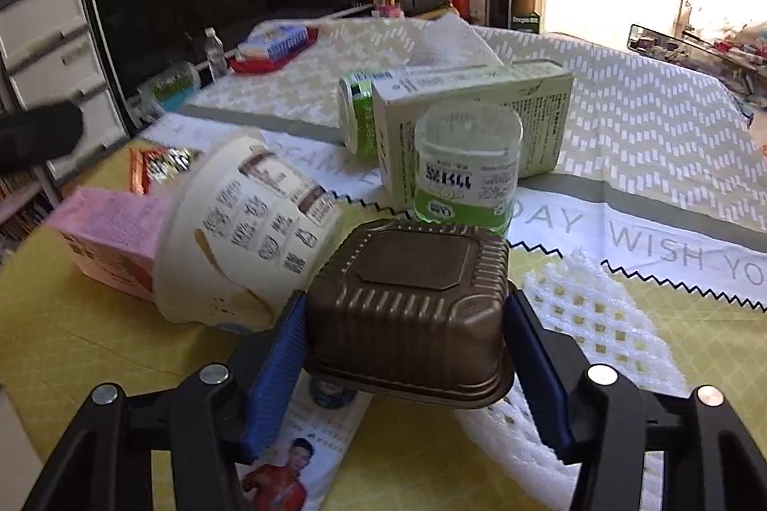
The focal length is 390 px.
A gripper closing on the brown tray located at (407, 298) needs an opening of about 55 mm.
